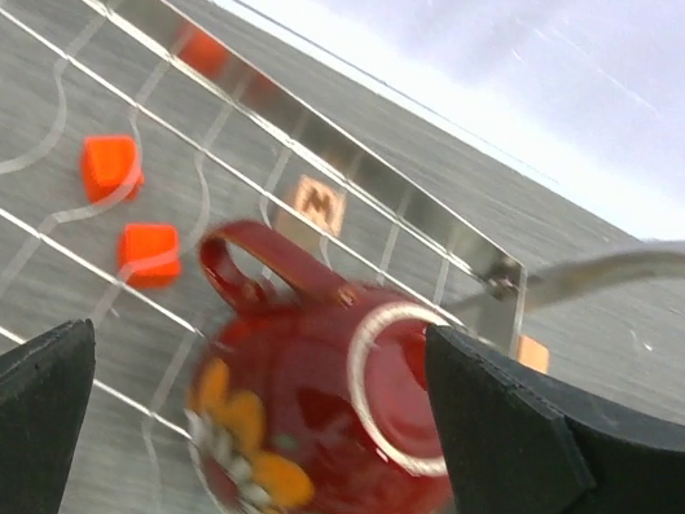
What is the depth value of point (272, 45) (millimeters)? 391 millimetres
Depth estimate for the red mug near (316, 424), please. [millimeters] 174 millimetres
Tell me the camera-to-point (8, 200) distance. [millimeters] 257 millimetres
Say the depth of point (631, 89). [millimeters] 449 millimetres
